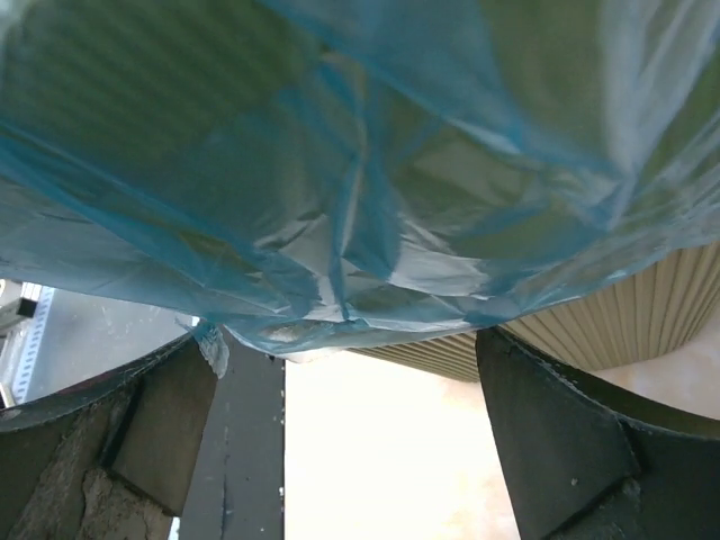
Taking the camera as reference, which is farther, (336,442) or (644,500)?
(336,442)

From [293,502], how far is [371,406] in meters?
0.099

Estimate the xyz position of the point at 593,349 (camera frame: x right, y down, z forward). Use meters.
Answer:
(0.121, 0.039, 0.227)

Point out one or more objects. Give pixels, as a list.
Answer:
- hanging bag film (371, 204)

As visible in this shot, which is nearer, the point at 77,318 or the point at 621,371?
the point at 621,371

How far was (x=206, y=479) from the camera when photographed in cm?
39.3

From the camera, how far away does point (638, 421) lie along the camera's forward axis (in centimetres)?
7.2

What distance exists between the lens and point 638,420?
7.3 cm

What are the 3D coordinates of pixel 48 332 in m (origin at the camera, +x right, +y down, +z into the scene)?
(-0.468, 0.088, 0.657)

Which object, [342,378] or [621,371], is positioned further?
[342,378]

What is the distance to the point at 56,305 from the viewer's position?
26.59 inches

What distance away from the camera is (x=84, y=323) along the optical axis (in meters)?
0.611

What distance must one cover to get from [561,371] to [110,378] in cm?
10.0

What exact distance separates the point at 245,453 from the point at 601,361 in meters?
0.292

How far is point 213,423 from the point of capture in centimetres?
41.2

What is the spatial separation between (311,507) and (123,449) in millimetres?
291

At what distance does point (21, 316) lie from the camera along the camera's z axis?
692 mm

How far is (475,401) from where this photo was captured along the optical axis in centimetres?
30.1
